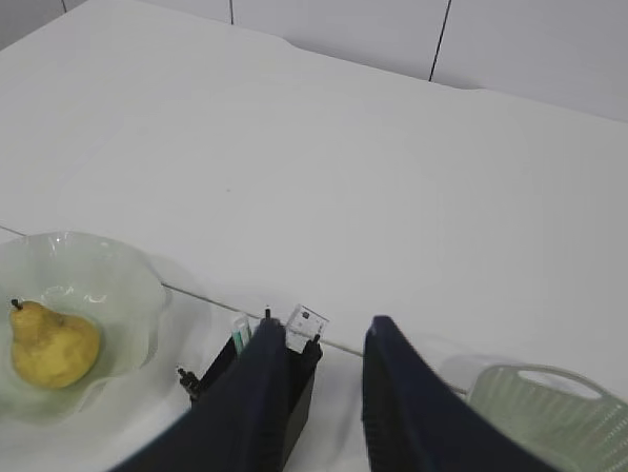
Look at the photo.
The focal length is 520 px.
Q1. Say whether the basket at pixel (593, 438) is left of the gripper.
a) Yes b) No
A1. b)

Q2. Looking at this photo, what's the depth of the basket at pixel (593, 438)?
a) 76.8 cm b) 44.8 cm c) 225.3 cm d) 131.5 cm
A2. b)

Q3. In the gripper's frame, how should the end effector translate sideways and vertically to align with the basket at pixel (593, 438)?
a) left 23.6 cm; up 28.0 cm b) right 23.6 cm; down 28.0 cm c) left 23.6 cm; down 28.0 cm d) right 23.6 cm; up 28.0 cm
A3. b)

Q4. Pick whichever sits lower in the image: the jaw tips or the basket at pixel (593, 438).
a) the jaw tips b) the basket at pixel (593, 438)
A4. b)

